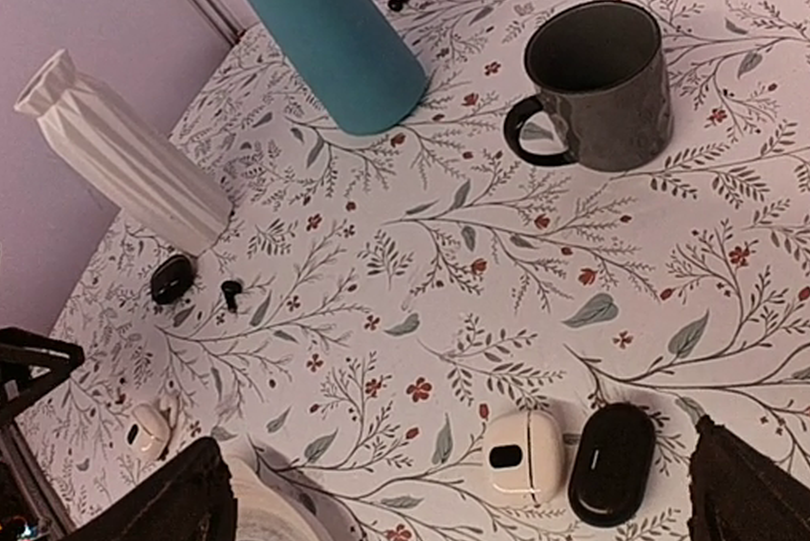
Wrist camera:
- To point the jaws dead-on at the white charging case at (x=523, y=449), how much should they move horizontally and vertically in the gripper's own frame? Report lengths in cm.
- Go 3.6 cm to the right and 14.6 cm down.
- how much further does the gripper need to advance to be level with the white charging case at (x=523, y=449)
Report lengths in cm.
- Roughly 11.8 cm.
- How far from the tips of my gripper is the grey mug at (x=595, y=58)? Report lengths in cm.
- Distance is 32.5 cm.
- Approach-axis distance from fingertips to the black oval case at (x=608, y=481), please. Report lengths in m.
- 0.091 m along the approach axis.
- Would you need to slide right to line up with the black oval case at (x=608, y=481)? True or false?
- True
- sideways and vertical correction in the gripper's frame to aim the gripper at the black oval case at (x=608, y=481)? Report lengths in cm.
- The sideways and vertical offset from the gripper's axis to the black oval case at (x=608, y=481) is 7.6 cm to the right and 14.2 cm down.
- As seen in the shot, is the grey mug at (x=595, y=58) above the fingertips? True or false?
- True.
